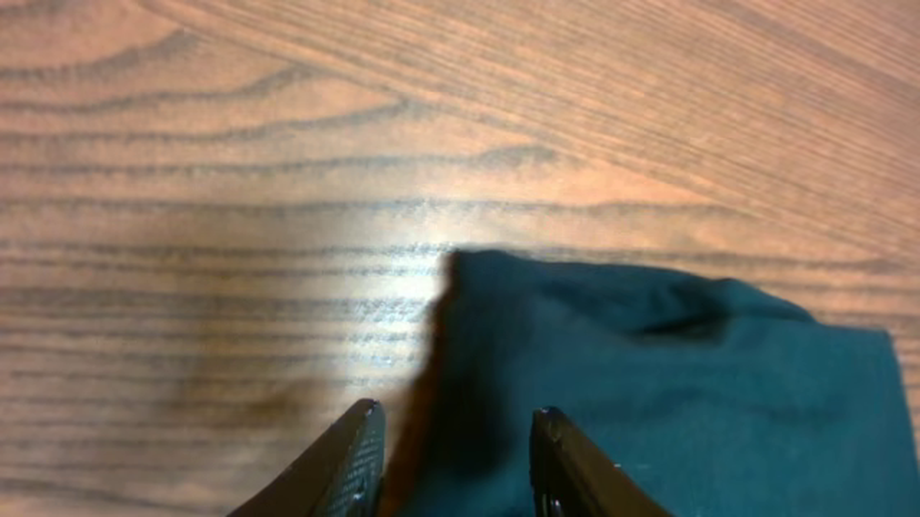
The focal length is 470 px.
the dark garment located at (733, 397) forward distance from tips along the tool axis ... 60 millimetres
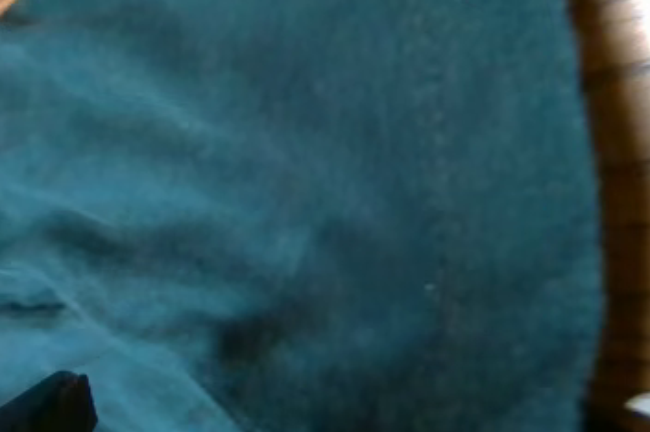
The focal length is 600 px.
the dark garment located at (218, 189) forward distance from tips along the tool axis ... 37 millimetres
